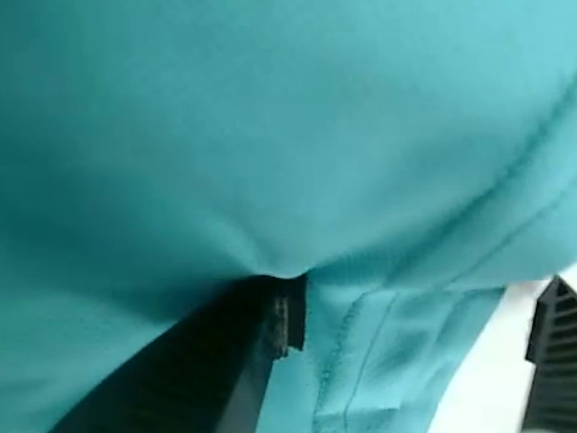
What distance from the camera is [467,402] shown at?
0.139 m

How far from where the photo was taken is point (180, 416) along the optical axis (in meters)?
0.088

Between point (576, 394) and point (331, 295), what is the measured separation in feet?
0.169

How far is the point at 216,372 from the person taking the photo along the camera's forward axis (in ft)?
0.321

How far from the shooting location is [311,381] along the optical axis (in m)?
0.135

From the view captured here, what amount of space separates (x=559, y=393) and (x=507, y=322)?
0.036 metres

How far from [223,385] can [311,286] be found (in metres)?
0.034

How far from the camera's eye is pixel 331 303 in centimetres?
12.4

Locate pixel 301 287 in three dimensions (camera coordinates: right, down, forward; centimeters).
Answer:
(0.3, 1.5, 12.4)

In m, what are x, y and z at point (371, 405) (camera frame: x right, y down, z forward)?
(0.019, 0.044, 0.137)

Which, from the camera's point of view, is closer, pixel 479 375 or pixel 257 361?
pixel 257 361

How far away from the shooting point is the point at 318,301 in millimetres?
125

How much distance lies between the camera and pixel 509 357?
12.8 cm

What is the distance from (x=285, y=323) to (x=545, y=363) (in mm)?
54

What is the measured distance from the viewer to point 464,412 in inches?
5.59

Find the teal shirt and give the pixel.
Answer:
[226,82]
